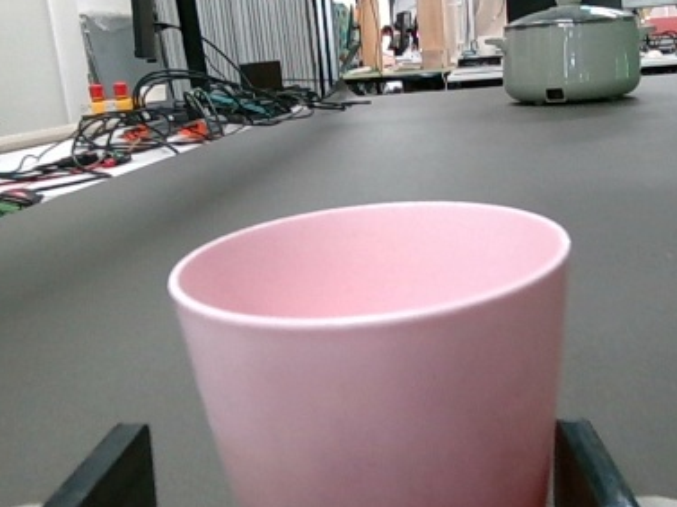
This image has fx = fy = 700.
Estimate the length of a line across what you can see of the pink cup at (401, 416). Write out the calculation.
Actual span ~ 6.0 cm
Edge pixels: (209, 416), (553, 416)
Span in pixels = 553 - 209 = 344 px
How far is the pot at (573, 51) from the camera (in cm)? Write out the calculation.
Actual span ~ 23.2 cm
Edge pixels: (506, 52), (640, 39)
Span in pixels = sqrt((640 - 506)**2 + (52 - 39)**2) = 135 px
Depth = focal length * actual span / span in pixels = 700 * 23.2 / 135 = 120.3 cm
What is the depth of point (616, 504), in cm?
11.7
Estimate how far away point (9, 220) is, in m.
0.621
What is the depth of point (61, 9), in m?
2.580
